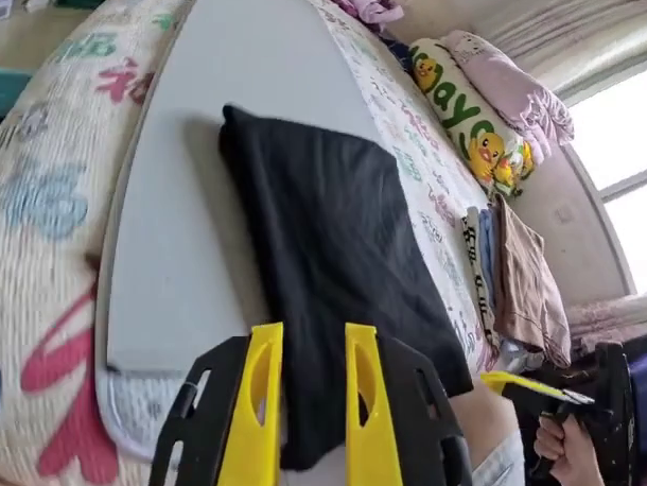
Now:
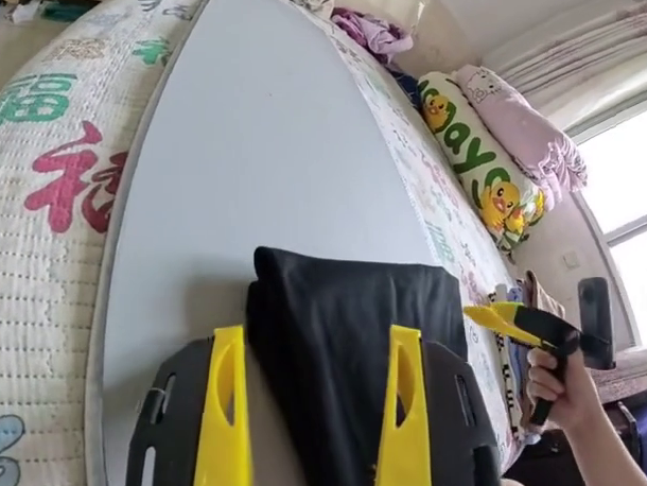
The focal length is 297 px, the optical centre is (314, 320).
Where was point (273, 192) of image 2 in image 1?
[248, 100]
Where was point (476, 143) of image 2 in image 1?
[462, 99]
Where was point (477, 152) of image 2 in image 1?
[463, 107]
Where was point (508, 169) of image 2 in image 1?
[492, 121]
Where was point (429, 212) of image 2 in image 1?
[398, 142]
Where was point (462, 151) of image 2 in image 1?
[450, 107]
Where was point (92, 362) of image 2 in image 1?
[130, 152]
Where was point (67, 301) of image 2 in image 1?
[118, 130]
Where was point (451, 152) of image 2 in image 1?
[439, 109]
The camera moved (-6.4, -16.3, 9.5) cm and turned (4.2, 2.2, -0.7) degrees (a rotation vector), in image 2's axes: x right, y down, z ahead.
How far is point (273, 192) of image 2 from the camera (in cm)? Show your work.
Match in image 1: (248, 100)
Lens distortion: too large to triangulate
Estimated depth ≈ 27.3 cm
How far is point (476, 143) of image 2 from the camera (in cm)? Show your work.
Match in image 1: (462, 99)
Lens distortion: too large to triangulate
Estimated depth ≈ 111.7 cm
